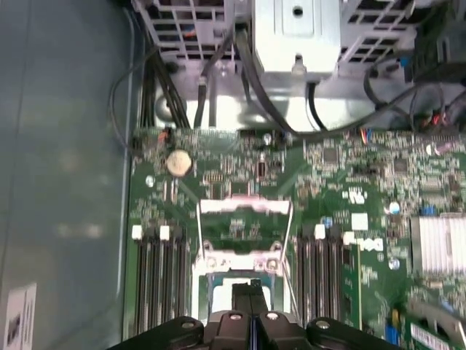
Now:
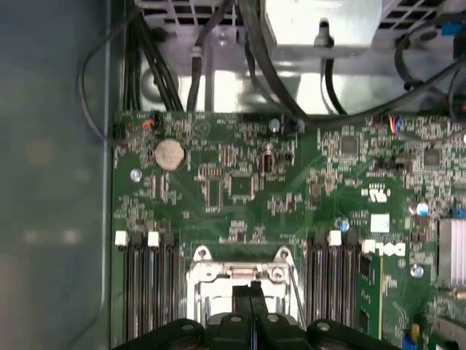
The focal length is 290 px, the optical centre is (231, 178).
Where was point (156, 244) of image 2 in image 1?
[167, 238]
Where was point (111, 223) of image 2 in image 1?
[127, 223]
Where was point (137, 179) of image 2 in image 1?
[151, 184]
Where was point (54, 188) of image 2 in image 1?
[90, 181]
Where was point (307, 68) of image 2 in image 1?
[294, 93]
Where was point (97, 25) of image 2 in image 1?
[124, 59]
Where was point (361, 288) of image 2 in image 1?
[345, 276]
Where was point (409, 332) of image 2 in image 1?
[390, 320]
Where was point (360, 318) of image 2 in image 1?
[344, 303]
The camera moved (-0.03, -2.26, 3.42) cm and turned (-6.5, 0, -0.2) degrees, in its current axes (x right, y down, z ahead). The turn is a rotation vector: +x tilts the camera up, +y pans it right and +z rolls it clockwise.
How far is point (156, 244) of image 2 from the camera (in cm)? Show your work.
In image 1: (167, 238)
Lens distortion: small
With the camera's turn undone = (167, 238) rotated by (6.5, 0, 0.2) degrees = (168, 204)
Shift in y = 204 - 244 = -40 px
Pixels from centre = 204 - 178 = 26 px
Depth = (focal length * move down - pixels from centre * move ahead) / shift = (290 * (-2.26) - 26 * 3.42) / (-40) = (-655.4 - 88.92) / (-40) = -744.32 / (-40) = 18.6 cm
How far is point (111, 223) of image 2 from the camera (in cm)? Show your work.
In image 1: (127, 223)
Lens distortion: small
With the camera's turn undone = (127, 223) rotated by (6.5, 0, 0.2) degrees = (128, 189)
Shift in y = 189 - 223 = -34 px
Pixels from centre = 189 - 178 = 11 px
Depth = (focal length * move down - pixels from centre * move ahead) / shift = (290 * (-2.26) - 11 * 3.42) / (-34) = (-655.4 - 37.62) / (-34) = -693.02 / (-34) = 20.4 cm
